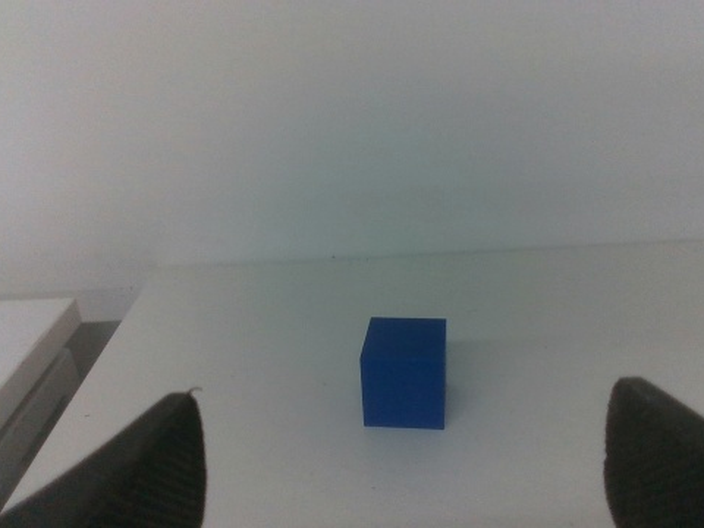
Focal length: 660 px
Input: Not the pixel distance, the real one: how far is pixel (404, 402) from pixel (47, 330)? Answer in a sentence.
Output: The straight-line distance between pixel (404, 402) and pixel (47, 330) is 12.5 inches.
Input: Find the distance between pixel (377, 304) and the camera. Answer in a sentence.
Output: The distance between the camera and pixel (377, 304) comes out to 22.0 inches.
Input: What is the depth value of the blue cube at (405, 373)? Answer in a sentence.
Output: The range from the camera to the blue cube at (405, 373) is 15.5 inches.
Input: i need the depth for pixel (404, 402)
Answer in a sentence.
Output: In camera coordinates, pixel (404, 402) has a depth of 15.8 inches.
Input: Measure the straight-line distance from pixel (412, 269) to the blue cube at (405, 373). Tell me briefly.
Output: Straight-line distance, pixel (412, 269) to the blue cube at (405, 373): 9.0 inches.
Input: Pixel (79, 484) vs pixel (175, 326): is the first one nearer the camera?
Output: Yep.
